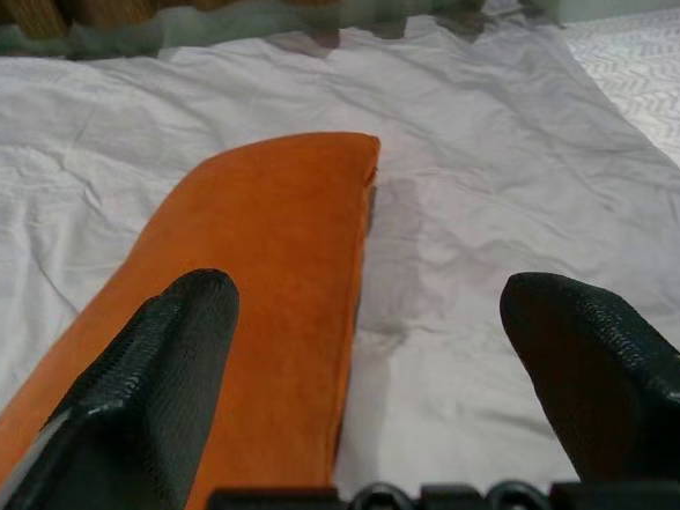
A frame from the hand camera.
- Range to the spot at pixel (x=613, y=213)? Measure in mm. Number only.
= 470
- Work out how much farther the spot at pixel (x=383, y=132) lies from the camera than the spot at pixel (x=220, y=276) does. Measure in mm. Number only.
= 542
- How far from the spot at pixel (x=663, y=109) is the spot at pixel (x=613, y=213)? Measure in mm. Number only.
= 286
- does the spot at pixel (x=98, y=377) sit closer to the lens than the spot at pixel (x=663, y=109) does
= Yep
